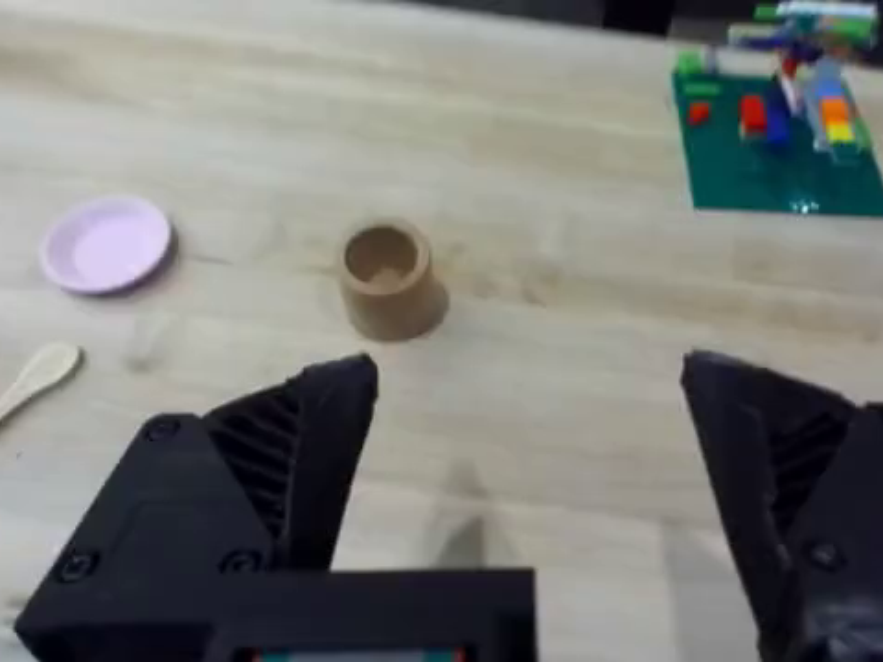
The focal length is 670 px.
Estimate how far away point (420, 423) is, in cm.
40.9
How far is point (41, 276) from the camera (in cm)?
44.2
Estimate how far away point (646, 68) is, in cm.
60.0
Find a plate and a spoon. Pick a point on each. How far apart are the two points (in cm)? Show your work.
Plate: pixel (107, 247), depth: about 45.1 cm
Spoon: pixel (4, 414), depth: about 39.1 cm
Offset across the image: about 10.7 cm
Depth offset = 45.1 - 39.1 = 6.0 cm
Total distance = sqrt(offset across the image^2 + depth offset^2) = sqrt(10.7^2 + 6.0^2) = 12.3 cm
